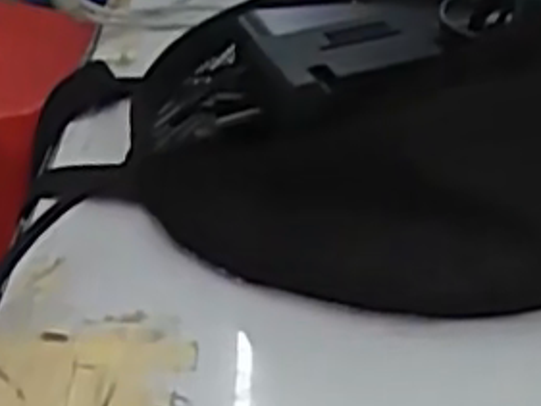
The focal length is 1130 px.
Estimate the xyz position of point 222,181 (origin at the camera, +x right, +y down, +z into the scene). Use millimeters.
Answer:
(-19, -8, 440)

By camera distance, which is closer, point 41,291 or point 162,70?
point 41,291

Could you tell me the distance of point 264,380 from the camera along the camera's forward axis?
0.383 meters

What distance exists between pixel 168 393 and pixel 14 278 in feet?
0.251

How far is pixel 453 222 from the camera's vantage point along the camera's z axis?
418 millimetres

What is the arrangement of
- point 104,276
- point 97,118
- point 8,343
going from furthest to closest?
point 97,118 → point 104,276 → point 8,343

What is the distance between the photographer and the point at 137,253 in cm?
44.9

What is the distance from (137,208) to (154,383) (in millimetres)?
108

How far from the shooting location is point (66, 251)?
44.4 centimetres

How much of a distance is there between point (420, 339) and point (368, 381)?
0.105 feet

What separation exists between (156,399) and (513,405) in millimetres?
118

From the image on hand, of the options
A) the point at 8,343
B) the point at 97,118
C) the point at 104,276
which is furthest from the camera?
the point at 97,118

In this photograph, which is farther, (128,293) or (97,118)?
(97,118)

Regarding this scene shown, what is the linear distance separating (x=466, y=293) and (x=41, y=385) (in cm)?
15.6

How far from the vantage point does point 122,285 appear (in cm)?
42.7

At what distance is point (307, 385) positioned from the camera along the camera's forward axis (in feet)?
1.269

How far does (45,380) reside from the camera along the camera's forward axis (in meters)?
0.380

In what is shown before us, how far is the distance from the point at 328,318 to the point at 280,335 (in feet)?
0.067

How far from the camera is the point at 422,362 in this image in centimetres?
40.2

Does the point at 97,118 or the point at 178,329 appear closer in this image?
the point at 178,329

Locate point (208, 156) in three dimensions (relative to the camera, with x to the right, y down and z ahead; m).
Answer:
(-0.024, -0.018, 0.436)

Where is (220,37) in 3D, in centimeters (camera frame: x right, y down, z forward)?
(-2.4, -7.9, 53.9)

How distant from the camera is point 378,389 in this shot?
386 mm
